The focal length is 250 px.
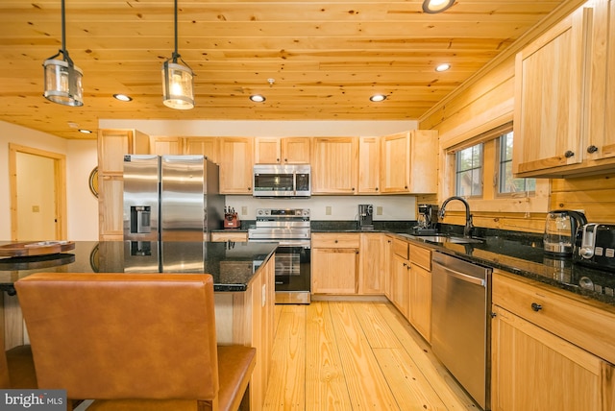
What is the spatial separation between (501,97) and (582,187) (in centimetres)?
94

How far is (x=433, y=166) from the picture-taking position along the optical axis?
312 centimetres

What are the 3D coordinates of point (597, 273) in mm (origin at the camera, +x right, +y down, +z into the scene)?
(1290, 302, 1125)

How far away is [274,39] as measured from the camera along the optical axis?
1.90 metres

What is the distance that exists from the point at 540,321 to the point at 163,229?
3221mm

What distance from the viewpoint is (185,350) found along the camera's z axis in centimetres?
72

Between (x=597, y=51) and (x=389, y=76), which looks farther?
(x=389, y=76)

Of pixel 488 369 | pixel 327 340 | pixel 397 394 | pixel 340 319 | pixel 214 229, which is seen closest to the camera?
pixel 488 369

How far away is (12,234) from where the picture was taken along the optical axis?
3.88 m

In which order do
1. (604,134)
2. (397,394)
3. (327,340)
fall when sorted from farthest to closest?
(327,340)
(397,394)
(604,134)

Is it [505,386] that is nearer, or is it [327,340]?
[505,386]

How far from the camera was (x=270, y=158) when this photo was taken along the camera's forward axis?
341cm

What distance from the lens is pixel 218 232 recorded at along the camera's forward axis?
3.12 m

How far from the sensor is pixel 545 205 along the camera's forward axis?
1.70m

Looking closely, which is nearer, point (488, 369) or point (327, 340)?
point (488, 369)

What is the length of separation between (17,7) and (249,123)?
231 cm

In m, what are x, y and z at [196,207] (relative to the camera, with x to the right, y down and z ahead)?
(-1.28, 0.03, 2.92)

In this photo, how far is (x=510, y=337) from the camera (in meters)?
1.25

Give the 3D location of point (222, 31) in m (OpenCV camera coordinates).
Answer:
(-0.61, -1.25, 1.81)

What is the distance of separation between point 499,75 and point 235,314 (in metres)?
2.62

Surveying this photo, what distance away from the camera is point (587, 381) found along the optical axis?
91 cm

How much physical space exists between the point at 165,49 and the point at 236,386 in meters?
2.37

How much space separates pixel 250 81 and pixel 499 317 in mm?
2703
